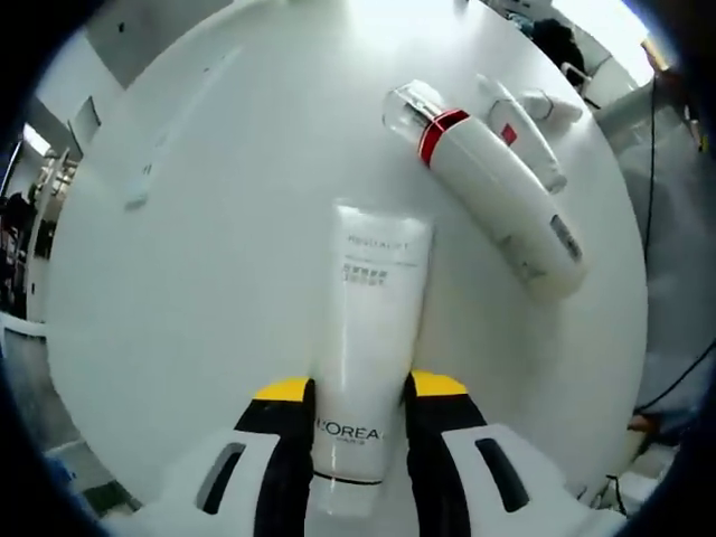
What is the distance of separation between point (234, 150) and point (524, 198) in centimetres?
20.7

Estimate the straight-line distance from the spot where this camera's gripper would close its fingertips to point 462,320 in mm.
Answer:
63

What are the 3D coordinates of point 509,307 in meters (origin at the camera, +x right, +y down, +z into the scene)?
(0.091, 0.024, 0.126)

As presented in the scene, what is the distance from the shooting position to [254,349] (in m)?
0.126

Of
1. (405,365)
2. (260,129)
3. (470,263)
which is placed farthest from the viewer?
(260,129)

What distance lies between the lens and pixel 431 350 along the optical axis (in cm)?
12.3

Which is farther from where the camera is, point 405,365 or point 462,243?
point 462,243

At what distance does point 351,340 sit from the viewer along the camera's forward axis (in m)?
0.101

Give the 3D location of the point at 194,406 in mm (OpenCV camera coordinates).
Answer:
(-121, 100, 117)

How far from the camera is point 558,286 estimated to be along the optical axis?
10.1 cm

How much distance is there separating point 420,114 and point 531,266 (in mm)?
113

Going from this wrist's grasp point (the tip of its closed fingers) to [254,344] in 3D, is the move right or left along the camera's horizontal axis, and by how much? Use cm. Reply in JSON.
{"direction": "left", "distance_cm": 6.2}

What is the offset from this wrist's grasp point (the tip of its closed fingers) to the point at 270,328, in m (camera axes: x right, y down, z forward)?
(-0.051, -0.016, 0.004)

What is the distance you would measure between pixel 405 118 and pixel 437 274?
104mm

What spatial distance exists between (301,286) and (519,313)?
0.444 ft

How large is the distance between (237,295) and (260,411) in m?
0.081

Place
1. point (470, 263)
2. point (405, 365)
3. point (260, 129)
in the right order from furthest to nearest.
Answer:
point (260, 129)
point (470, 263)
point (405, 365)

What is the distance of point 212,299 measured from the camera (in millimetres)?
133

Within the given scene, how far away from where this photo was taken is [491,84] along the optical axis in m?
0.139

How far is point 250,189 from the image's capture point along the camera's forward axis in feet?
0.485

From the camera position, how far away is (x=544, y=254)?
0.100 meters

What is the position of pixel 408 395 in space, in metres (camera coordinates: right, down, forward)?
(0.020, 0.056, 0.093)

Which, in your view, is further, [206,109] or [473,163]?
[206,109]

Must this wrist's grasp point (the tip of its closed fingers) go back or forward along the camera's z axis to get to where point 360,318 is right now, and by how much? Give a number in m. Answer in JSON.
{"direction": "back", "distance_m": 0.021}

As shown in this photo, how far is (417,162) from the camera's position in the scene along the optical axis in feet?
0.484

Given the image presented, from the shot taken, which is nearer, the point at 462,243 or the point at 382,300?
the point at 382,300

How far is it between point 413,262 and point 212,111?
25.5 cm
